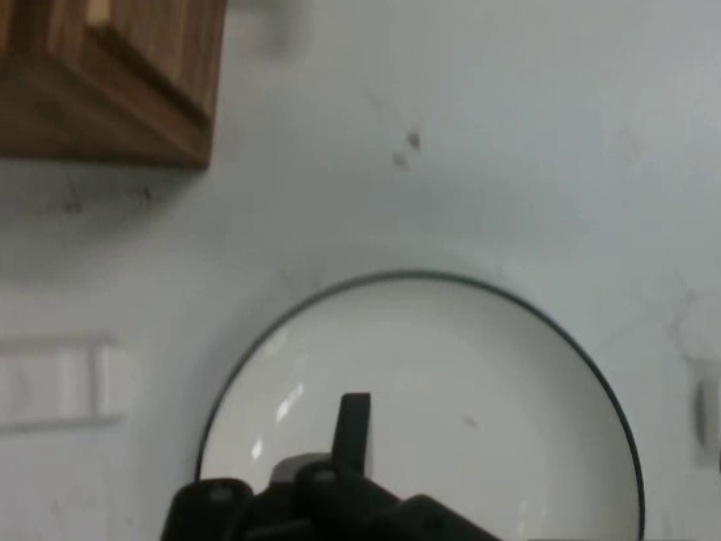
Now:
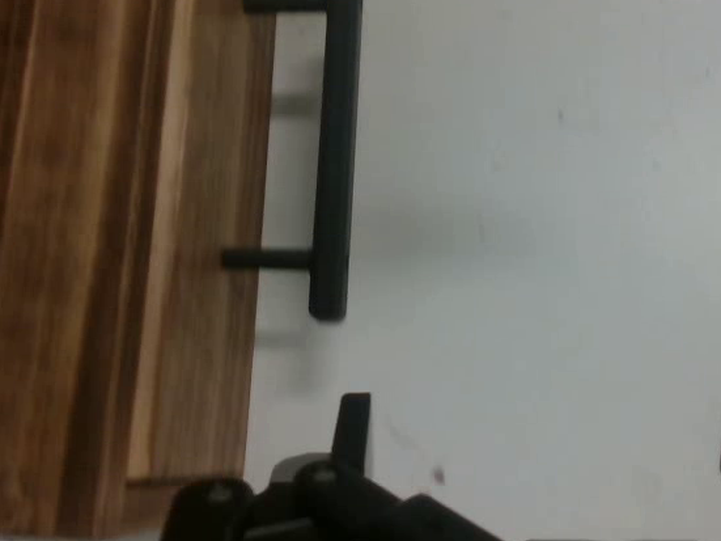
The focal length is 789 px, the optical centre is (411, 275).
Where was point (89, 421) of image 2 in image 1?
out of view
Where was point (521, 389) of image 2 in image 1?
[503, 59]
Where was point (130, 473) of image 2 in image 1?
[88, 17]
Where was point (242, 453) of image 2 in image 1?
[212, 104]
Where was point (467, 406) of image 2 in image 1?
[446, 74]
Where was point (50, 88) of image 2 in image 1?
out of view
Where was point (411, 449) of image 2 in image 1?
[385, 115]
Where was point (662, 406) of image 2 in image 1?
[646, 79]
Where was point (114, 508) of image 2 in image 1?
[71, 40]
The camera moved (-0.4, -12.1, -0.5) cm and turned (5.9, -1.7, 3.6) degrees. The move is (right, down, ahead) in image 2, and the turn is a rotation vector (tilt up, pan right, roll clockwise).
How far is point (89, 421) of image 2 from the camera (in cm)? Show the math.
Same point in image 1: out of view, so can't triangulate
Depth ≈ 27.2 cm
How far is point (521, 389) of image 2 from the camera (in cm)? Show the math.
Same point in image 1: (503, 59)
Lens distortion: small
With the camera's turn undone = (503, 59) rotated by (-5.9, 1.7, -3.6) degrees = (513, 138)
Parallax in y = 138 - 389 = -251 px
Pixels from centre = 138 - 275 = -137 px
Depth = (focal length * move down - pixels from centre * move ahead) / parallax = (789 * (-12.1) - (-137) * (-0.5)) / (-251) = (-9546.9 - 68.5) / (-251) = -9615.4 / (-251) = 38.3 cm
